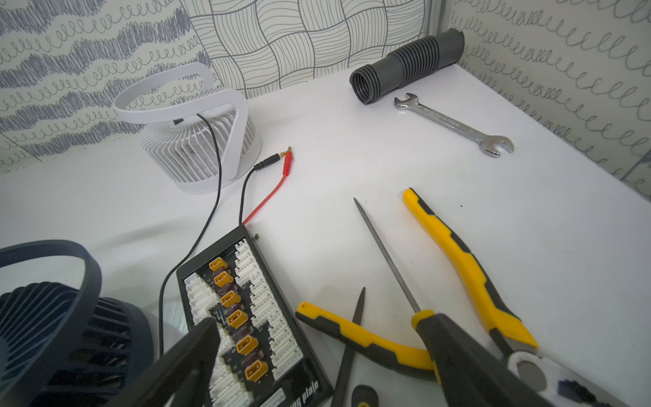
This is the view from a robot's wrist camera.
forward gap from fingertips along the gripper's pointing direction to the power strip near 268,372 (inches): 1
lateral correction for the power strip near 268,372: left
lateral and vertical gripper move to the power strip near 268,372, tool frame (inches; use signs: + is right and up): [-1, -3]
